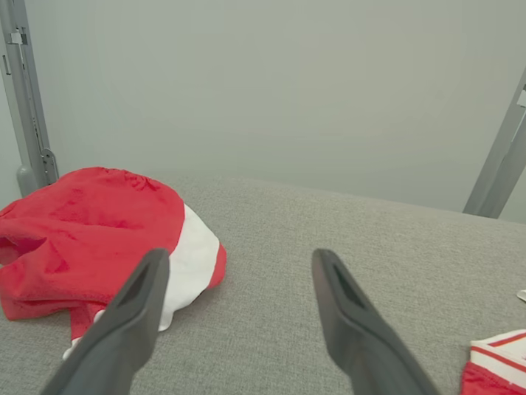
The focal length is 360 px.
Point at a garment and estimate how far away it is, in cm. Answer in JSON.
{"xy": [68, 238], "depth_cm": 26.8}
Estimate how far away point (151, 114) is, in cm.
77.7
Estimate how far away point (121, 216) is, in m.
0.324
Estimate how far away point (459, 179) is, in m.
0.705
